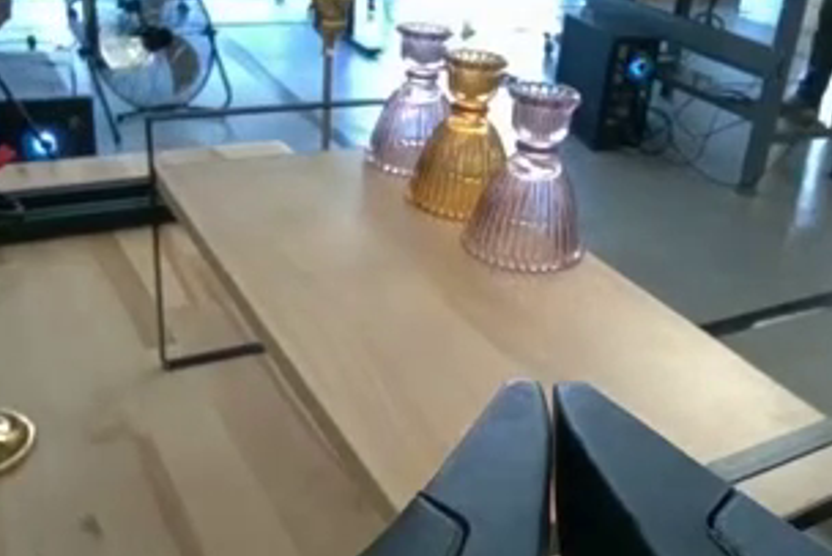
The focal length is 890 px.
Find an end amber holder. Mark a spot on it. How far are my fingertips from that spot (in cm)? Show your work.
Where the fingertips would meet: at (568, 428), depth ≈ 10.9 cm
End amber holder: at (461, 162), depth ≈ 53.1 cm
Ahead = object depth - fingertip depth = 53.1 - 10.9 = 42.2 cm
Right of the fingertips ≈ -2.3 cm
Down from the fingertips ≈ -8.6 cm
Total distance = √(ahead² + right² + down²) = √(42.2² + (-2.3)² + (-8.6)²) = 43.1 cm
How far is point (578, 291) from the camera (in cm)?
46.9
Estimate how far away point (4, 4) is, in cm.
158.4
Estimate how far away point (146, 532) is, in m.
0.476
